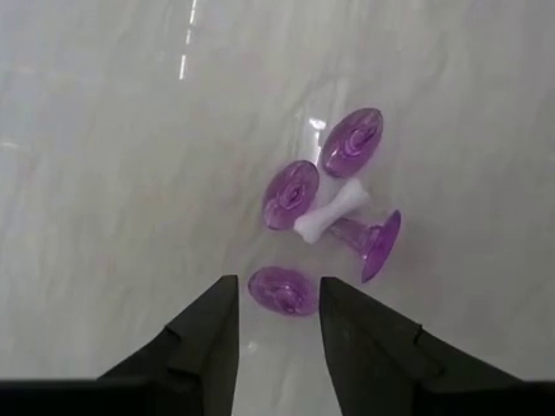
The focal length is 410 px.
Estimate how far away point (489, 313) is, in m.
0.134
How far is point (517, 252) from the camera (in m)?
0.133
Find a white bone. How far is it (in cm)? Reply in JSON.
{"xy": [334, 213], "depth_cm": 12.9}
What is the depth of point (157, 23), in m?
0.130
